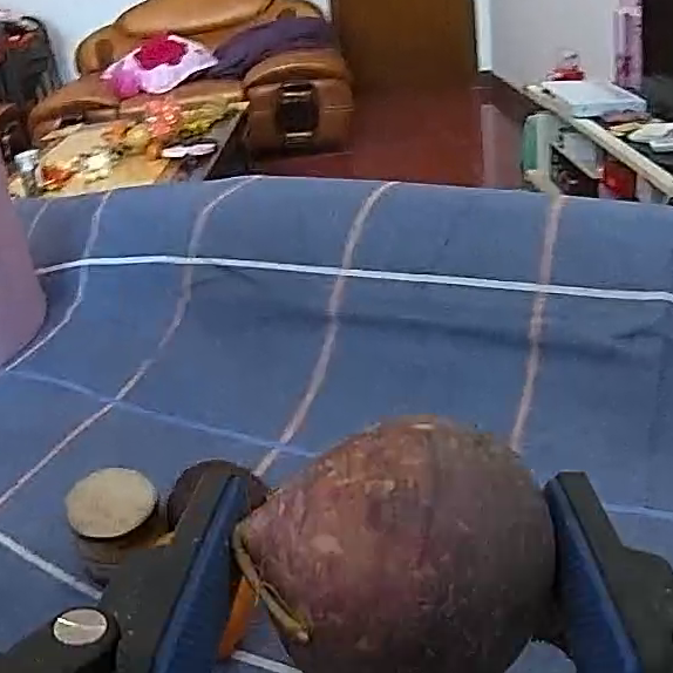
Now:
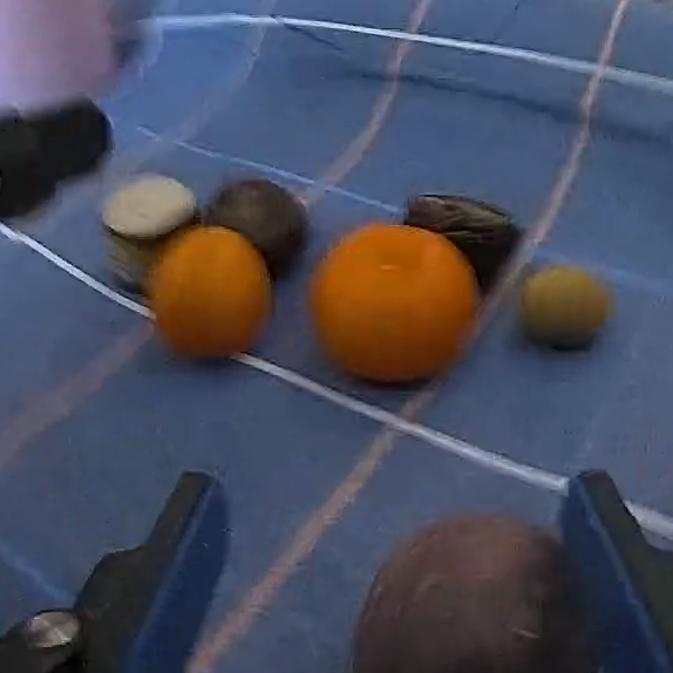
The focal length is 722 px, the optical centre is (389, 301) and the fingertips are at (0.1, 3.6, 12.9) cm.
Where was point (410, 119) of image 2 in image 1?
[358, 361]
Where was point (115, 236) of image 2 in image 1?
[82, 537]
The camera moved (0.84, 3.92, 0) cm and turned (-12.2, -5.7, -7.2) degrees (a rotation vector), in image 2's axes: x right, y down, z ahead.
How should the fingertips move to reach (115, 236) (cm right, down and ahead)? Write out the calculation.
Same point in image 1: (82, 537)
Lens distortion: too large to triangulate
Depth ≈ 22.4 cm
Right of the camera ≈ -9.0 cm
Down from the camera ≈ -2.1 cm
From the fingertips = (right, down, depth) - fingertips = (-9.0, -2.1, 22.4) - (0.1, 3.6, 12.9) = (-9.1, -5.7, 9.5) cm
If I closed now, would that point be between the fingertips? no
